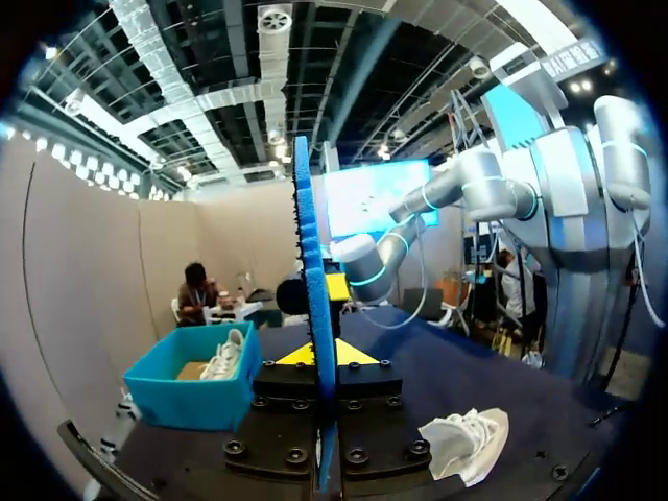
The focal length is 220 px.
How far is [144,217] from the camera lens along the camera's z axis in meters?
1.68

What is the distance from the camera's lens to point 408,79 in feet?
13.29

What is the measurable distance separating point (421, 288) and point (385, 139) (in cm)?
645.8

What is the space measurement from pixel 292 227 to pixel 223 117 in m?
4.56

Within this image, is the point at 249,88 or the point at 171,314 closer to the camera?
the point at 171,314

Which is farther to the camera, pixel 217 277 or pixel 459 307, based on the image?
pixel 217 277

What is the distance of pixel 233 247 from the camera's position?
237.6 cm

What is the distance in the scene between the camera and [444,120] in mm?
5316

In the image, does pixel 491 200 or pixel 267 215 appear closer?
pixel 491 200

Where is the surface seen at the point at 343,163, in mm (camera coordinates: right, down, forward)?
(431, -3275, 7331)

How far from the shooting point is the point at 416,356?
56.9 cm

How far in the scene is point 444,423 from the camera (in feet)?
0.53

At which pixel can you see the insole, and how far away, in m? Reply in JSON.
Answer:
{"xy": [321, 315], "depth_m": 0.077}

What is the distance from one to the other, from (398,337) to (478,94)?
6.28 m

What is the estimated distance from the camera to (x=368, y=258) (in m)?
0.49

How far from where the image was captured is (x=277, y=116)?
4.56 meters

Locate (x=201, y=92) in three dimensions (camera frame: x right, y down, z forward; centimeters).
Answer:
(-269.3, -339.6, 302.9)

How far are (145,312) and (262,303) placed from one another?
1.35m
